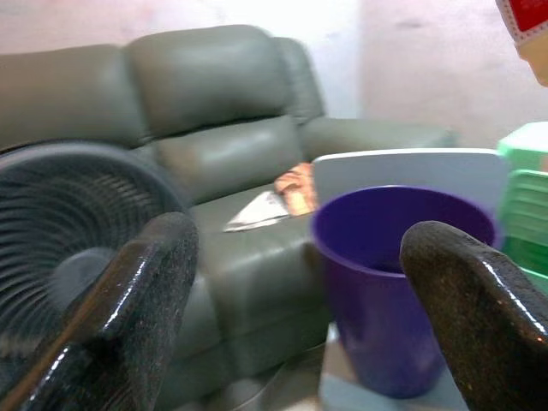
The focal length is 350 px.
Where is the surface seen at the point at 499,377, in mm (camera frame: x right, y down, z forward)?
(40, 31, 63)

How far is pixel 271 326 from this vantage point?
0.872 metres

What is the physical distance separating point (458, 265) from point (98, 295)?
0.234ft

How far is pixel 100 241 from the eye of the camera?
1.142 ft

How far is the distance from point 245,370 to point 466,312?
94.4 centimetres

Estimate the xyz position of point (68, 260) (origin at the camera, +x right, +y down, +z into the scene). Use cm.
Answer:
(-20.3, 5.4, 33.4)

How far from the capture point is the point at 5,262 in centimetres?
29.8

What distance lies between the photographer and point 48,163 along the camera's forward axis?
0.998 feet

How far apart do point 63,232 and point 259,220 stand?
0.677 metres

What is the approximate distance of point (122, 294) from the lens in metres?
0.060

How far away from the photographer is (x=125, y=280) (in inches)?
2.49

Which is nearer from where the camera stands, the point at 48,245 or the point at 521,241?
the point at 48,245

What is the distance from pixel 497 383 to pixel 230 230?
0.912 meters

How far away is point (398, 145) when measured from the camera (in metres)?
1.003

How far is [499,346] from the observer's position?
0.062 m

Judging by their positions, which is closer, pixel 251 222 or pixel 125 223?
pixel 125 223

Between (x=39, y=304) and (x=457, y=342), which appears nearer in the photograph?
(x=457, y=342)

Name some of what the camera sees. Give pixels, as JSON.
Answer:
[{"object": "bin", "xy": [399, 275]}]
